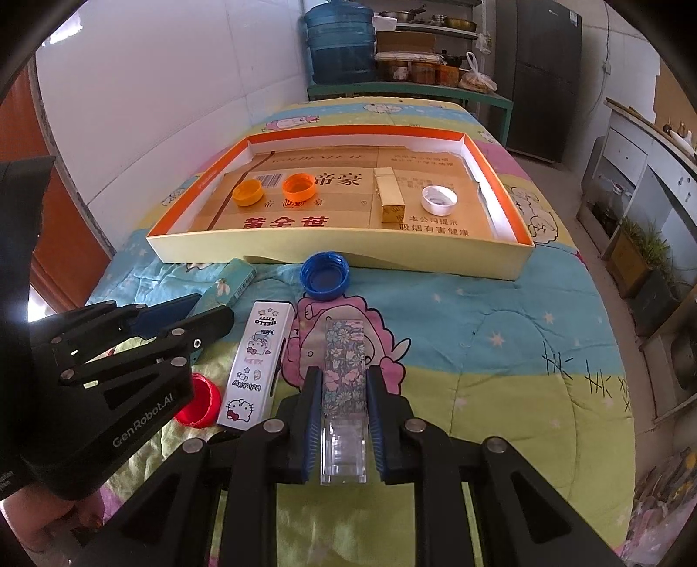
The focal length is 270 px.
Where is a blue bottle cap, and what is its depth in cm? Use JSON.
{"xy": [324, 276], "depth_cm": 16.9}
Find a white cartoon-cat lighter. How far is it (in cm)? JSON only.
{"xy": [257, 366], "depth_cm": 13.1}
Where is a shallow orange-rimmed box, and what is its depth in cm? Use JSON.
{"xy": [340, 253], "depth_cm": 17.0}
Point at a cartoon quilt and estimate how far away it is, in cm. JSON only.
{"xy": [501, 349], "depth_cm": 13.5}
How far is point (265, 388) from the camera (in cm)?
12.3
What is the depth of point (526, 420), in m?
0.108
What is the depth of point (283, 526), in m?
0.090
